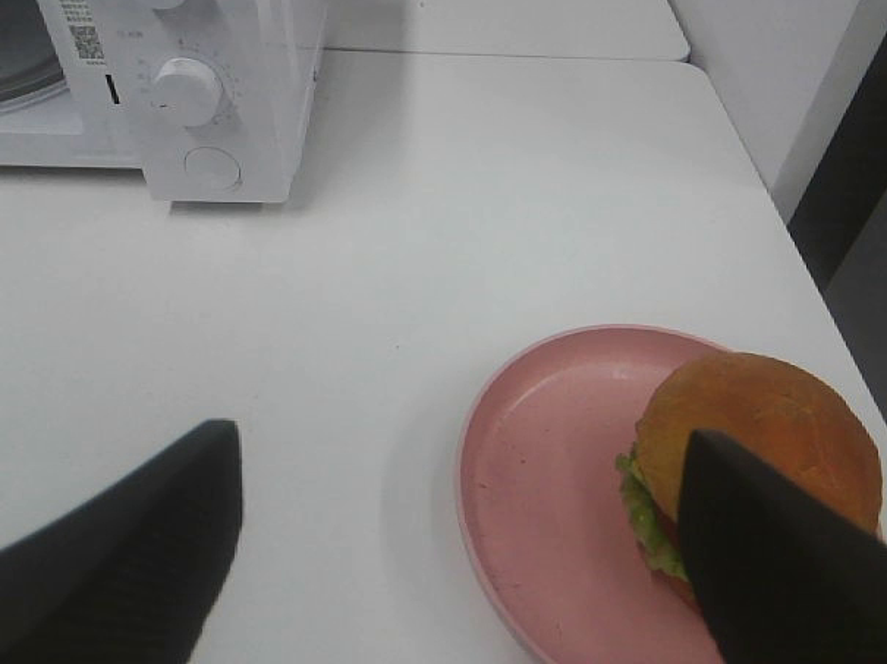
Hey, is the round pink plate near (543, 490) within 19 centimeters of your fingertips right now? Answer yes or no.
No.
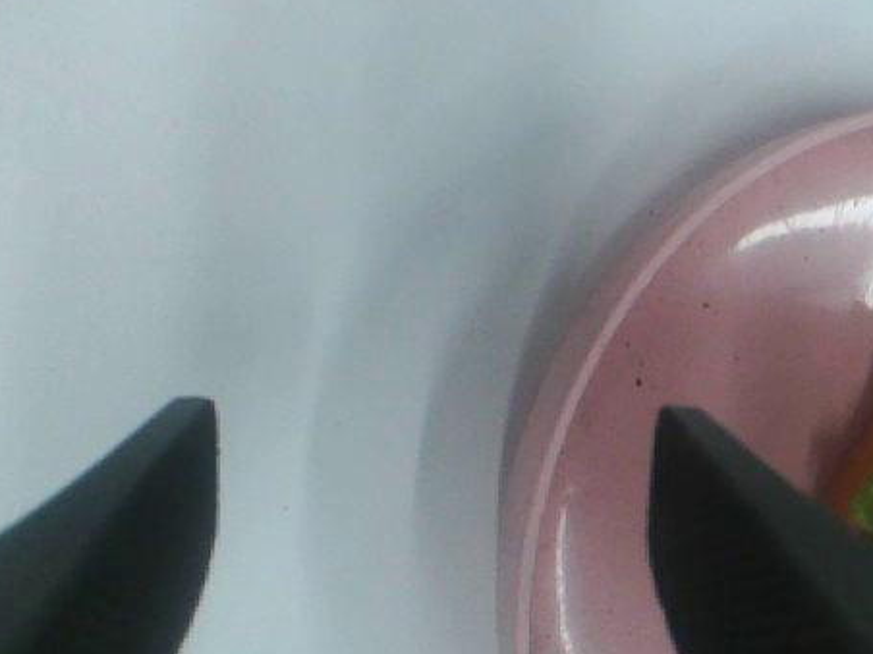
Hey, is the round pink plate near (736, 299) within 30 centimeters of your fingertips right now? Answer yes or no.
Yes.
